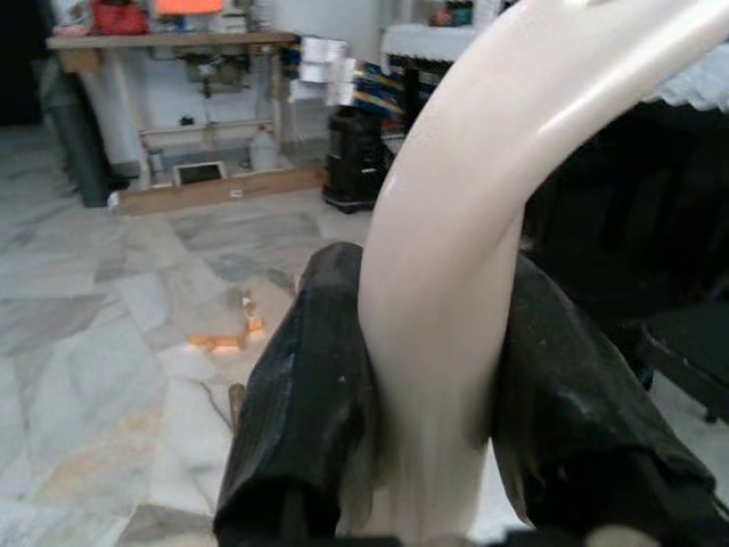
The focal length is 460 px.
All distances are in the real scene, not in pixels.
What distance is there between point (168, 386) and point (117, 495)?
28.1 centimetres

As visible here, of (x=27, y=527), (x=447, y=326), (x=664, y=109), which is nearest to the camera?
(x=447, y=326)

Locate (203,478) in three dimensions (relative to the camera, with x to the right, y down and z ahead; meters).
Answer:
(-0.323, 0.423, 0.913)

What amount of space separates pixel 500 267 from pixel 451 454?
1.24 inches

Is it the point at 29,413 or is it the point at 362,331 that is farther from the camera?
the point at 29,413

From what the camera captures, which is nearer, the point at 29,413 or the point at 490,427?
the point at 490,427

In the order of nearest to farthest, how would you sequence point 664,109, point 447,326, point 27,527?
point 447,326 < point 27,527 < point 664,109

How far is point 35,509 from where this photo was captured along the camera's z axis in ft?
2.830

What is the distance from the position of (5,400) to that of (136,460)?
1.345 feet

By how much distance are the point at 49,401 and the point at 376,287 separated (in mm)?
1302

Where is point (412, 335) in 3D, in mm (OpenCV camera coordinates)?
(6, 9, 61)

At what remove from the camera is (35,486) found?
2.958ft

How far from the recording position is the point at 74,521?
84.2 cm

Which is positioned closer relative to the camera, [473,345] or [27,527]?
[473,345]

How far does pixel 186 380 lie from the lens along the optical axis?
3.752ft

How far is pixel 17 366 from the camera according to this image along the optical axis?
3.892ft

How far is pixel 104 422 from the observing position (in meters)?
1.029

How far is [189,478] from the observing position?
2.994 feet

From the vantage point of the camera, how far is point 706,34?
0.236 ft

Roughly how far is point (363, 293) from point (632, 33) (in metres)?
0.051

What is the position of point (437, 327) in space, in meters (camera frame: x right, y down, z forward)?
(0.010, 0.008, 0.061)

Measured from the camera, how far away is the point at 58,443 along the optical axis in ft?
3.222

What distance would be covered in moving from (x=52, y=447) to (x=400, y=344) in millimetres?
1191
